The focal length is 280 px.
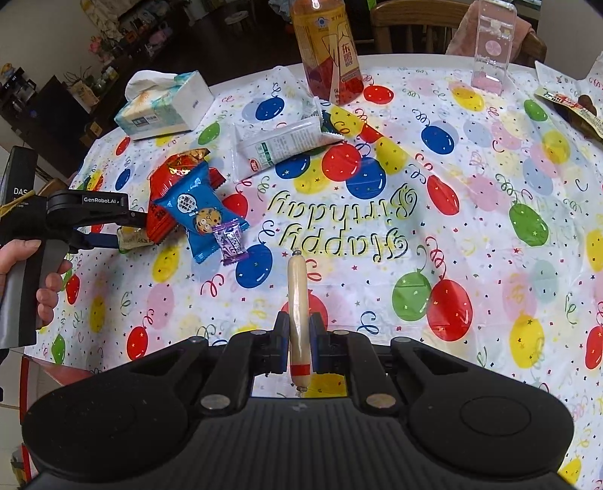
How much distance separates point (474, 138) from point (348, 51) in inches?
7.09

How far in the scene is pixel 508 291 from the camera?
7.65 inches

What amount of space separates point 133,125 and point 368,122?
38.5cm

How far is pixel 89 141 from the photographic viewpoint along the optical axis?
169.6cm

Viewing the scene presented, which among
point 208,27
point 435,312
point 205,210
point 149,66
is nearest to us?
point 435,312

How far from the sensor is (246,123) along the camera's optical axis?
1.206ft

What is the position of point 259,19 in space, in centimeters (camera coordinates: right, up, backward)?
(-40.9, 246.1, -223.6)

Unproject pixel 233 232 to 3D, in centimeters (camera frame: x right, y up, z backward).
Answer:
(-6.5, 1.9, -27.6)

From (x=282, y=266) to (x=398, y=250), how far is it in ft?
0.354

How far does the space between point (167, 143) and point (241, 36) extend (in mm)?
2594

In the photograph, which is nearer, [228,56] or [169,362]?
[169,362]

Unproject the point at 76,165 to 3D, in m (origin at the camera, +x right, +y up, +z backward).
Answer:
(-1.855, 0.714, -1.741)

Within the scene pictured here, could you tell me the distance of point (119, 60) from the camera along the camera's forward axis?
78.75 inches

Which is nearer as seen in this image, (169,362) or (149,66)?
(169,362)

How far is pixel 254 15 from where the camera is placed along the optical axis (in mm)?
2276

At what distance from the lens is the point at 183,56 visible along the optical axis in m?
2.331

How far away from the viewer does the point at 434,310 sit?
20.9 cm

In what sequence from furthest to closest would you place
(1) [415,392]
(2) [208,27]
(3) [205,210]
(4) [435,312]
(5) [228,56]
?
(2) [208,27], (5) [228,56], (3) [205,210], (4) [435,312], (1) [415,392]

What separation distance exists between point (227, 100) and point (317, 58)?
19.5 cm

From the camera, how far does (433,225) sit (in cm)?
22.5

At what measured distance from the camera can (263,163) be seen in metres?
0.307

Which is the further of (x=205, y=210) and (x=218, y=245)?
(x=218, y=245)

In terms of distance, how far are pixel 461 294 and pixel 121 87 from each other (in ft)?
10.264
